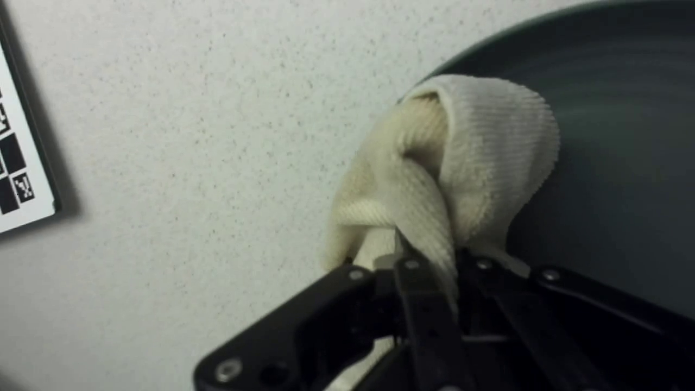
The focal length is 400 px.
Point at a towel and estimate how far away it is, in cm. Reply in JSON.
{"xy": [452, 164], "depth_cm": 14.2}
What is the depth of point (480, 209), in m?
0.144
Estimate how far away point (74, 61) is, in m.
0.313
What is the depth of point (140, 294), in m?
0.348
